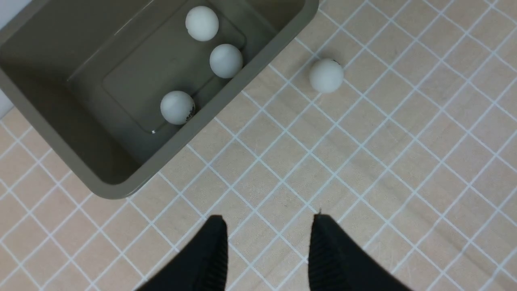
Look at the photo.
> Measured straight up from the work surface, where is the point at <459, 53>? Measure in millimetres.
0 millimetres
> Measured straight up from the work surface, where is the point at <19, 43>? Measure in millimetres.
91 millimetres
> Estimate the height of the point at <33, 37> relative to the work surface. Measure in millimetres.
87 millimetres
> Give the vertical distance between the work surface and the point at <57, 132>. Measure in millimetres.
90 millimetres
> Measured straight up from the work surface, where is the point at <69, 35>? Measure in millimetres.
61 millimetres
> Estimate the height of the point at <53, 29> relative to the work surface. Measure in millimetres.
81 millimetres
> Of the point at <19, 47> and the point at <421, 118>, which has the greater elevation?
the point at <19, 47>
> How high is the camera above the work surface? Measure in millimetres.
436 millimetres
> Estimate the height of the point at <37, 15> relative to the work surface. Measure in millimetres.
100 millimetres
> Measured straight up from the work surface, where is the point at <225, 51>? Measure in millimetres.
38 millimetres
